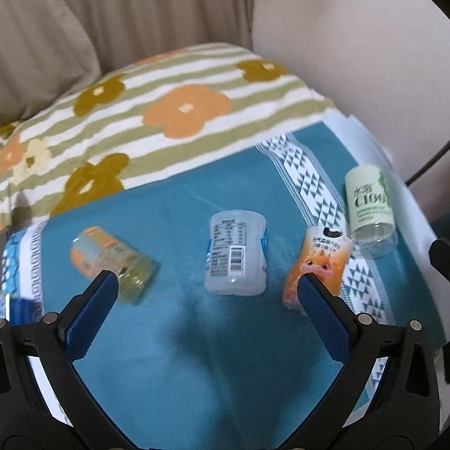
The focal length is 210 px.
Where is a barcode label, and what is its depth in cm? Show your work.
Position in the image: (236, 266)
Endpoints: (236, 246), (236, 275)
Size in the image = 275 − 246 = 29 px
Actual size ≈ 2.5 cm
Distance from the camera = focal length × actual size / size in the image = 210 × 2.5 / 29 = 18.1 cm
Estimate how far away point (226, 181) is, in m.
0.285
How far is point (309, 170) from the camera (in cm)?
28.2
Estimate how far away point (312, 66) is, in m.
0.708
